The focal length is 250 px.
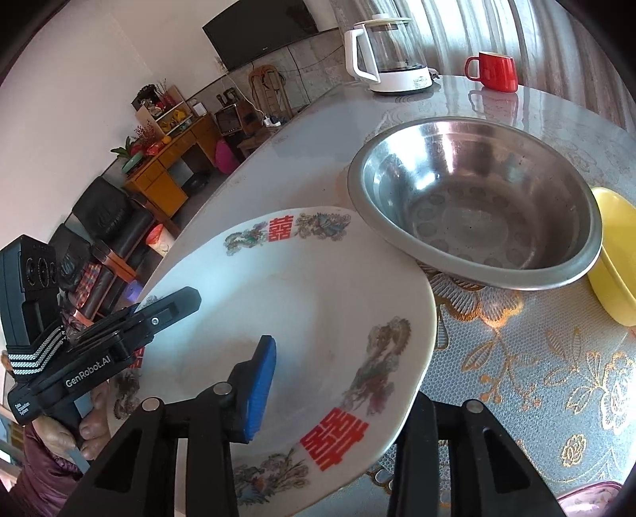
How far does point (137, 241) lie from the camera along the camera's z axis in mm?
1897

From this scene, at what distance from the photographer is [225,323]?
0.513 ft

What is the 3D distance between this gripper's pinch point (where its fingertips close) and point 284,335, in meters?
0.018

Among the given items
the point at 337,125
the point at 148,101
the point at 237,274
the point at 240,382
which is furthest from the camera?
the point at 148,101

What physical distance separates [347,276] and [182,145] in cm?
278.0

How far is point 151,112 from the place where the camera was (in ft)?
6.046

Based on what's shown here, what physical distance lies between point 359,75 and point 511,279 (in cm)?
44.1

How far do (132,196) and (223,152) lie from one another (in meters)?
1.085

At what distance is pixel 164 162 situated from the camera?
1.972m

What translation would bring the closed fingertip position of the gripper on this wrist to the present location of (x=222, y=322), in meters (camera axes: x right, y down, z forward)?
(-0.063, -0.006, 0.028)

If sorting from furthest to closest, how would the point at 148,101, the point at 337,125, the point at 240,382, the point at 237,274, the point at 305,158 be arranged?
the point at 148,101, the point at 337,125, the point at 305,158, the point at 237,274, the point at 240,382

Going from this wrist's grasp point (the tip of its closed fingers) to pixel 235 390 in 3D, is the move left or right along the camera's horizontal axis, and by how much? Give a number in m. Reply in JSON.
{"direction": "left", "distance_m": 0.028}

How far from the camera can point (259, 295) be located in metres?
0.157

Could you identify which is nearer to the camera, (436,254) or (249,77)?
(436,254)

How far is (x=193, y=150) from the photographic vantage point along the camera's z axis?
90.64 inches

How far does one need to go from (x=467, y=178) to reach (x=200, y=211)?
33.1 cm

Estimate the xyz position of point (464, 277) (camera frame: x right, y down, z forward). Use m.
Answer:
(0.061, 0.000, 0.084)

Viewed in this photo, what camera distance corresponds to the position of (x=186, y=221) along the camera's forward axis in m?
2.181

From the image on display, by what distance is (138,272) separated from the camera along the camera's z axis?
202.1cm

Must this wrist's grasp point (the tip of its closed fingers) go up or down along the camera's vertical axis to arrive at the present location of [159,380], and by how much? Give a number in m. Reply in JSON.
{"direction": "down", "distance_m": 0.031}

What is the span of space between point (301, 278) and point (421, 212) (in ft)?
0.345

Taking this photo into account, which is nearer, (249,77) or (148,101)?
(249,77)

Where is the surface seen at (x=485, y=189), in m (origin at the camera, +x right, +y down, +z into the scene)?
(0.143, -0.073, 0.155)

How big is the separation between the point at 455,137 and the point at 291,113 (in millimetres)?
2080

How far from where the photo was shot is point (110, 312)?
201.8 cm

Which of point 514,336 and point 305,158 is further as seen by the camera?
point 305,158

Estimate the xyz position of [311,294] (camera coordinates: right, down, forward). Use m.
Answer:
(0.000, 0.009, 0.137)
